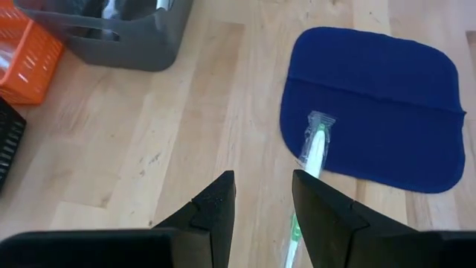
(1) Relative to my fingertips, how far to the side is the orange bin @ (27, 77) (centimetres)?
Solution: Maybe 22.4 centimetres left.
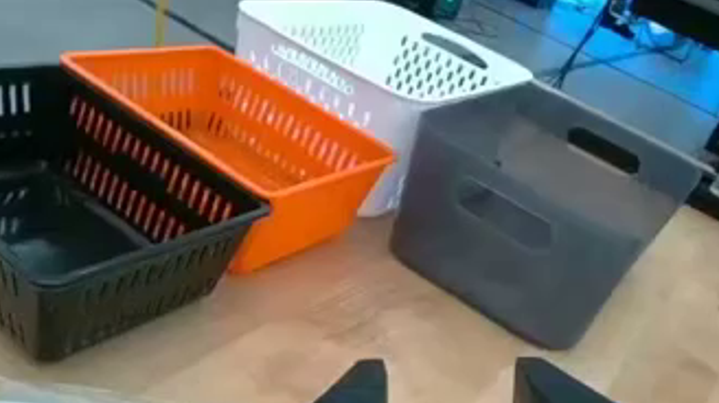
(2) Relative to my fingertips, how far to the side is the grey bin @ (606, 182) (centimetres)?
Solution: Maybe 15.0 centimetres right.
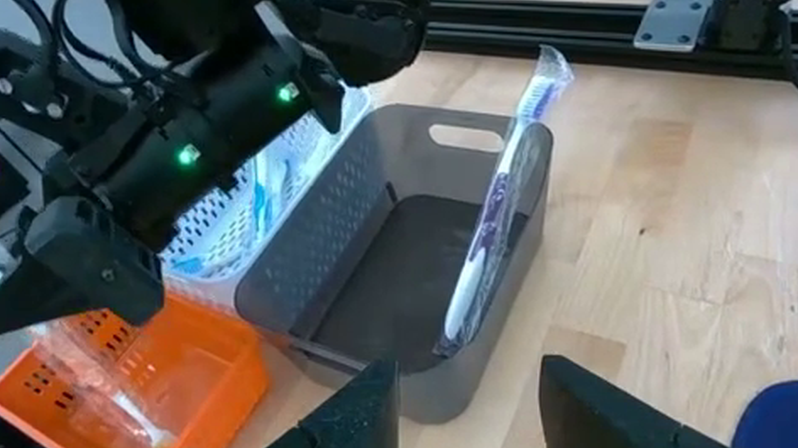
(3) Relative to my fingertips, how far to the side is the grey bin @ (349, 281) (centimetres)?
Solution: Maybe 6.0 centimetres left.
